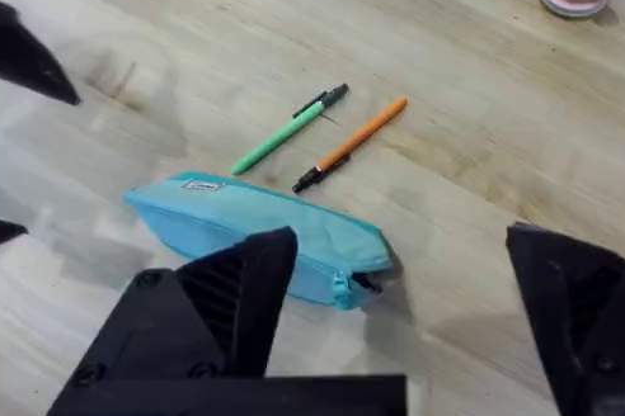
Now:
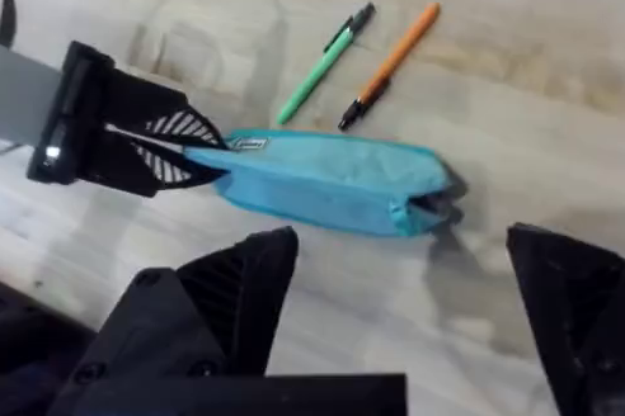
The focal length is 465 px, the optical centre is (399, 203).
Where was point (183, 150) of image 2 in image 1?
moved
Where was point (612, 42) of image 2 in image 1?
[547, 165]
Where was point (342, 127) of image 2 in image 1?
[296, 190]
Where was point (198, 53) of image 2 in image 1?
[164, 89]
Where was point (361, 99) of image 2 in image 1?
[319, 167]
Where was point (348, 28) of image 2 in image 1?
[320, 101]
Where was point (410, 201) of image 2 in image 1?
[353, 276]
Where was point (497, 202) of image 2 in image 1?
[429, 288]
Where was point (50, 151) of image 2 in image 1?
moved
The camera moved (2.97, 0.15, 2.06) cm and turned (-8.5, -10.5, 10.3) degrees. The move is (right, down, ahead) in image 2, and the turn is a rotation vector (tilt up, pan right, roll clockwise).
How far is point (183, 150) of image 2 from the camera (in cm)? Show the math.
Same point in image 1: it moved, so can't triangulate
Estimated depth ≈ 37.4 cm
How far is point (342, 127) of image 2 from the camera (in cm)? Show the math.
Same point in image 1: (296, 190)
Lens distortion: small
Corrected for the turn = (296, 190) rotated by (8.5, 10.5, -10.3) degrees = (375, 132)
Disparity in x = 375 − 342 = 33 px
Pixels from centre = 375 − 399 = -24 px
Depth = (focal length × move right − pixels from centre × move ahead) ÷ disparity = (465 × 2.97 − (-24) × 2.06) ÷ 33 = (1381.05 − (-49.44)) ÷ 33 = 1430.49 ÷ 33 = 43.3 cm
